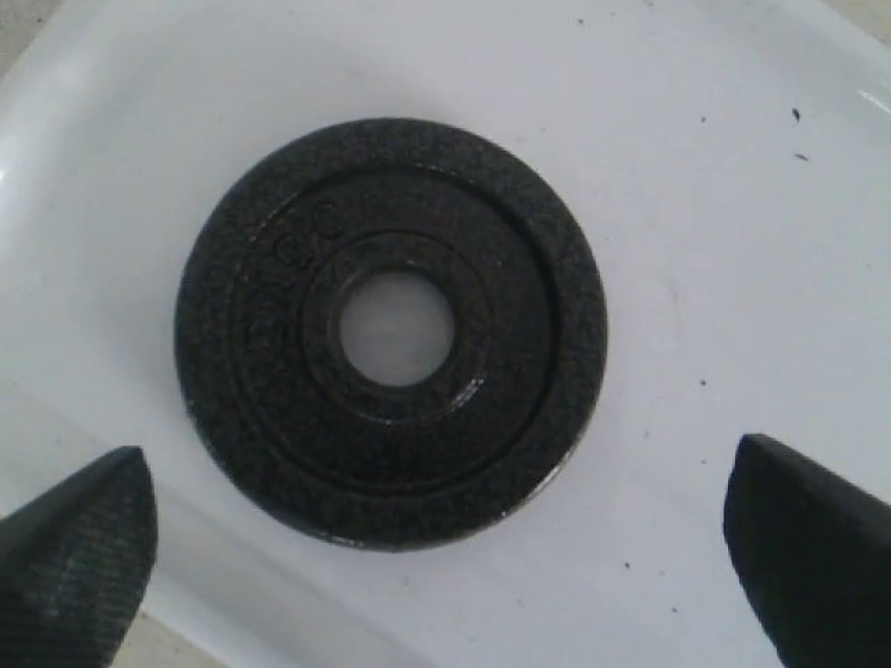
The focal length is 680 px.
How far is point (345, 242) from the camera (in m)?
0.147
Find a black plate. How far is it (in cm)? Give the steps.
Position in the image: (393, 330)
Endpoints: (238, 485), (542, 181)
Span in the image = sqrt((542 - 238)**2 + (485 - 181)**2) = 430 px
True span ~ 9.0 cm
Depth = focal length * true span / span in the image = 680 * 9.0 / 430 = 14.2 cm
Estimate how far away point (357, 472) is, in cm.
14.1
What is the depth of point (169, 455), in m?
0.152
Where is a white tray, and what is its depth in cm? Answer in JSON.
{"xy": [724, 209], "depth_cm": 16.8}
